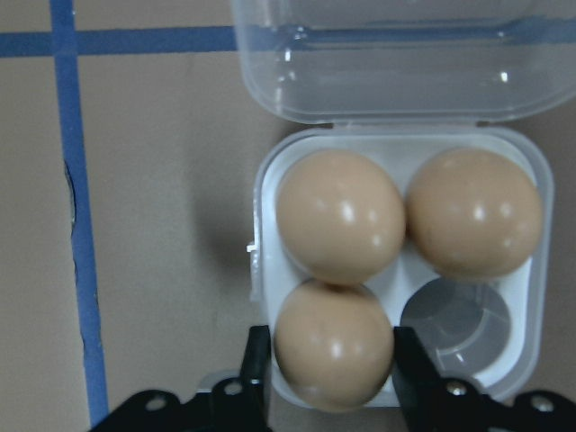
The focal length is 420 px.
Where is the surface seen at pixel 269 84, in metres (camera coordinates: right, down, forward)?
(-0.009, -0.055, 0.174)

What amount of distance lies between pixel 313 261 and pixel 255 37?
102 mm

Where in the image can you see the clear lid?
(395, 55)

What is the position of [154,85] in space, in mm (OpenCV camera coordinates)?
(-59, -56, 178)

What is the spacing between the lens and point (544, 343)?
7.36 inches

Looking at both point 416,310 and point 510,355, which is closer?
point 510,355

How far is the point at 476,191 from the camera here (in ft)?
0.394

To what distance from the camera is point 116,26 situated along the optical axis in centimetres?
17.5

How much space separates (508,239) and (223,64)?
12.8cm

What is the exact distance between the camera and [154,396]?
0.108 m

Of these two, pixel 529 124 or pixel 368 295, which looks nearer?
pixel 368 295

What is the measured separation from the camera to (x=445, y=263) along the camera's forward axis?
0.402ft

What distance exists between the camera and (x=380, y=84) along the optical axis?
16.9 centimetres

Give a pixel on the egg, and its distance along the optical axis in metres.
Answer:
[334, 344], 0.127 metres

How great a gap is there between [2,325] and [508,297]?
0.224 metres

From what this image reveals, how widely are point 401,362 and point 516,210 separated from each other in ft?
0.186

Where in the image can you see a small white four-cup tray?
[261,234]

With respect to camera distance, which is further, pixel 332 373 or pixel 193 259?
pixel 193 259

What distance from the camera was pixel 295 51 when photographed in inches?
6.74

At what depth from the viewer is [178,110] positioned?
0.179 meters
